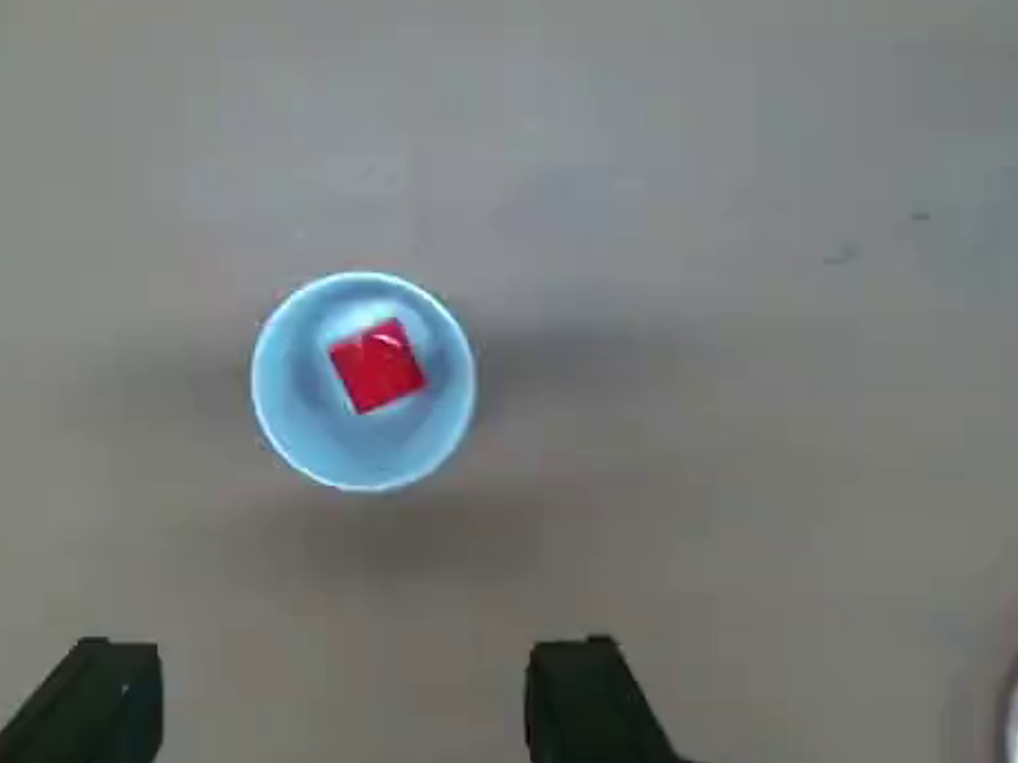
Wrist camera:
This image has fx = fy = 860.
How wide is the red block, so I know how far to open the claw?
3.1 centimeters.
From this vantage point, how far off is the red block?
33.7 centimeters.
